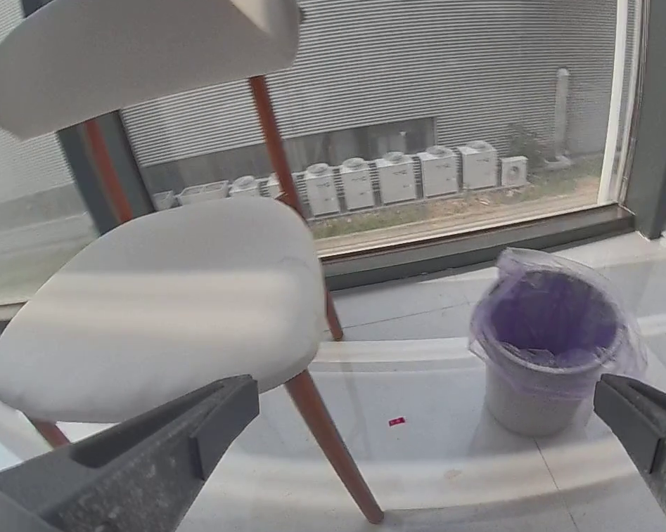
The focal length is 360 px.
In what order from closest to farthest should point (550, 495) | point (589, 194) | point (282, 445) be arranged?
point (550, 495), point (282, 445), point (589, 194)

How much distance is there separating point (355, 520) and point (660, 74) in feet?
4.114

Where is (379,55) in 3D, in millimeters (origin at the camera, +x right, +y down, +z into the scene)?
(96, -503, 784)

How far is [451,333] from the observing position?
83.0 centimetres

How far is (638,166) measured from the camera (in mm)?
840

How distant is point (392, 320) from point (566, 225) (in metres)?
0.625

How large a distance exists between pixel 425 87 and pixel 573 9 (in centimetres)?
48.0

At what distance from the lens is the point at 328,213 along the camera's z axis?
1.028 metres

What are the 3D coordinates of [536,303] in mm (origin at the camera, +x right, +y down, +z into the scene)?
(354, 76, 581)

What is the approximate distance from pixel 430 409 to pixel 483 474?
0.165 metres

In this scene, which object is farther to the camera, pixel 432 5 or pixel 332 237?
pixel 332 237

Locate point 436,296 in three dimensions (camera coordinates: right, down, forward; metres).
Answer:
(0.270, 0.085, 0.945)

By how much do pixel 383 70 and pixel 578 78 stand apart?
573mm

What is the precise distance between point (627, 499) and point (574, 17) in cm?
111.3

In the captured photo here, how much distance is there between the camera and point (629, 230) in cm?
94.9

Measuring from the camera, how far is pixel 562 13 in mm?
684

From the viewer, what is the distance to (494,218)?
1048mm

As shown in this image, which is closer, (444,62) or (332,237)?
(444,62)

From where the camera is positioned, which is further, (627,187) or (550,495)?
(627,187)

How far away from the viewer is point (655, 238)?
2.914ft

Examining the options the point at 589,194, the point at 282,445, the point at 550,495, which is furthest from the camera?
the point at 589,194

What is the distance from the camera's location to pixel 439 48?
76.4 cm

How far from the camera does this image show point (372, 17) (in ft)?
2.390
